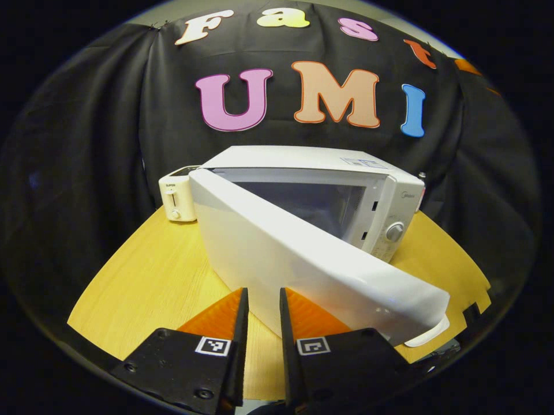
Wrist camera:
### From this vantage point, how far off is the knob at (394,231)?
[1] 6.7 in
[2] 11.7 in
[2]

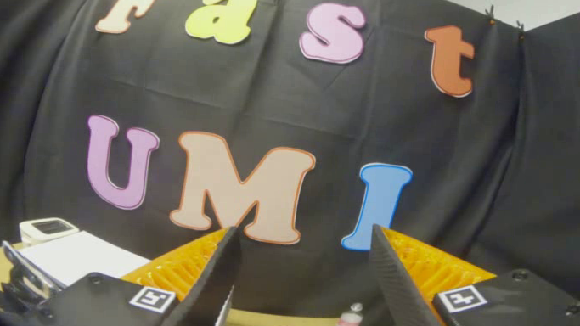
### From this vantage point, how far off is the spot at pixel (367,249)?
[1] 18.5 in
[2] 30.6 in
[2]

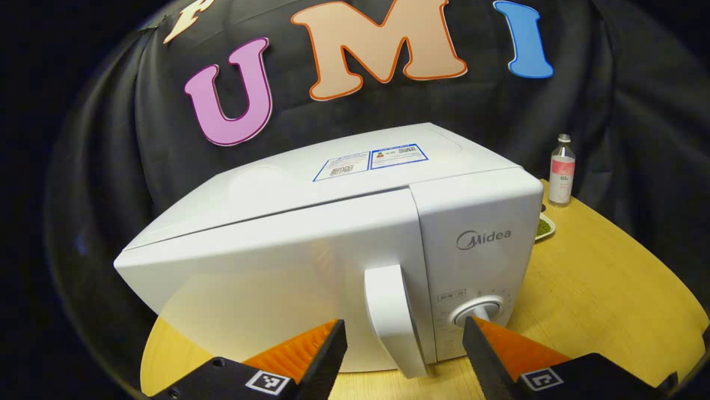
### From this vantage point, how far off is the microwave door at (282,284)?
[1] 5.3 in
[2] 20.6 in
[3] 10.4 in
[1]

